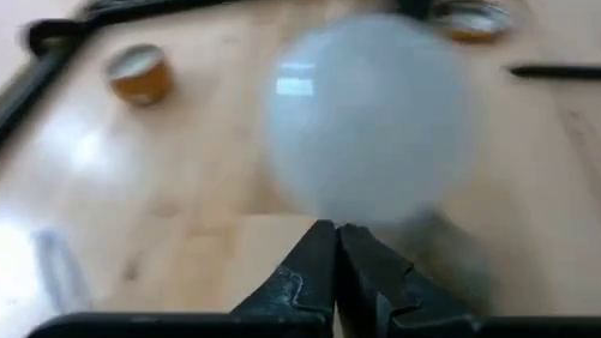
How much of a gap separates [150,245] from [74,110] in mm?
228

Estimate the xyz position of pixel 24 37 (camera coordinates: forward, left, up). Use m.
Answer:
(0.486, 0.348, 0.166)

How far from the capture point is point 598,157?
0.238m

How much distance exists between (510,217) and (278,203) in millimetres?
144

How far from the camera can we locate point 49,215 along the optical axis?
31.0 centimetres

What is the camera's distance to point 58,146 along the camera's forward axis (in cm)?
37.3

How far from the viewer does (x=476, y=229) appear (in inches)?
8.82

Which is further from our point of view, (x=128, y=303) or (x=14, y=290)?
(x=14, y=290)

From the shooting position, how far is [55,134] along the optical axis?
38.7cm

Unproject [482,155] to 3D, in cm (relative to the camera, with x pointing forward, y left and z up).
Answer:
(25.9, -12.2, 0.9)

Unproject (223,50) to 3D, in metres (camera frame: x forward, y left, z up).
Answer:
(0.424, 0.084, 0.129)

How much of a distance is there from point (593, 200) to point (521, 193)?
0.037 metres

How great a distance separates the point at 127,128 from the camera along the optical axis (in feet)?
1.204

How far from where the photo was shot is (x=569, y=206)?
0.724ft

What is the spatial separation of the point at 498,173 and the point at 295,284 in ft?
0.723

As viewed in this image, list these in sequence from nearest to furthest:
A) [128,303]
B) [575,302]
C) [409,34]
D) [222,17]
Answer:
[409,34] < [575,302] < [128,303] < [222,17]

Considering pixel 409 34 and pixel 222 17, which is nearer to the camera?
pixel 409 34

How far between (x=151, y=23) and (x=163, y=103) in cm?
19.8

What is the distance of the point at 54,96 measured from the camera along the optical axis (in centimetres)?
44.1

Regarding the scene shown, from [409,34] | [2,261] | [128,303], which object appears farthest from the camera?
[2,261]

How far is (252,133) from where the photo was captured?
1.061 ft

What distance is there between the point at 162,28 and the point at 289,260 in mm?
498

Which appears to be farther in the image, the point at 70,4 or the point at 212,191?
the point at 70,4
